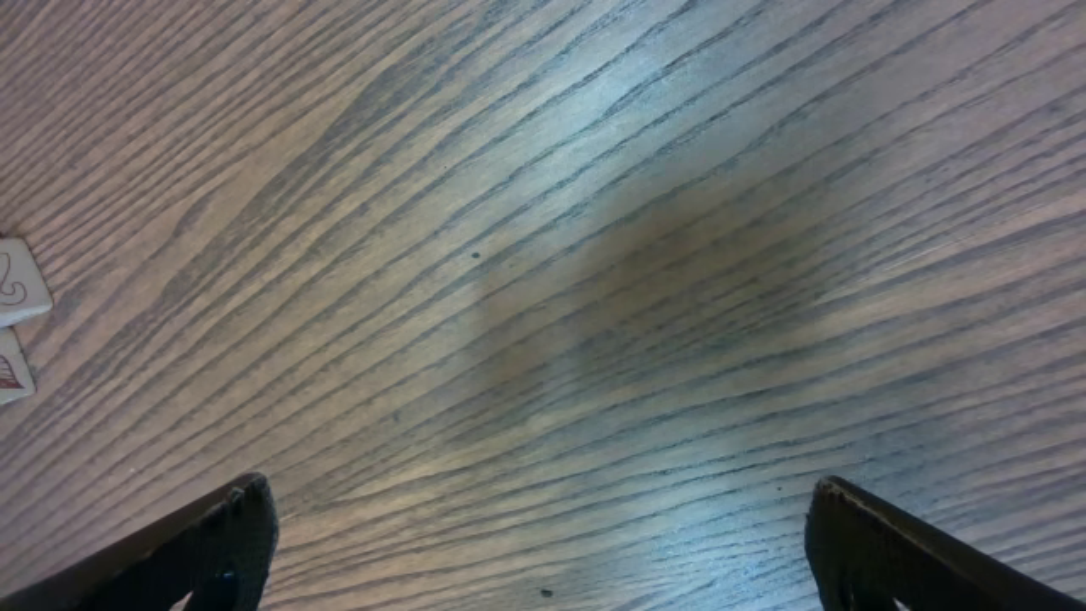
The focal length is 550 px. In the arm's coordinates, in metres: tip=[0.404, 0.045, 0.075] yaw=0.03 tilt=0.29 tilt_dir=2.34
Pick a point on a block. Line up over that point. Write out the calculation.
Block: at (27, 291)
Spot straight below the gripper: (590, 360)
Gap right in the picture ~ -0.219 m
Gap up in the picture ~ 0.013 m
Picture right, in the arm's axes = (cos(yaw), sin(yaw)) = (cos(0.03), sin(0.03)) = (1.000, 0.030)
Picture up, in the arm's axes = (-sin(yaw), cos(yaw)) = (-0.030, 1.000)
Move = gap right * picture right + gap up * picture up = -0.219 * (1.000, 0.030) + 0.013 * (-0.030, 1.000) = (-0.219, 0.006) m
Goal = tip + move = (0.404, 0.045) + (-0.219, 0.006) = (0.185, 0.051) m
Length of the move = sqrt((-0.219)**2 + 0.006**2) = 0.219 m
Lined up already (within 0.02 m)? 0.219 >= 0.02, so no
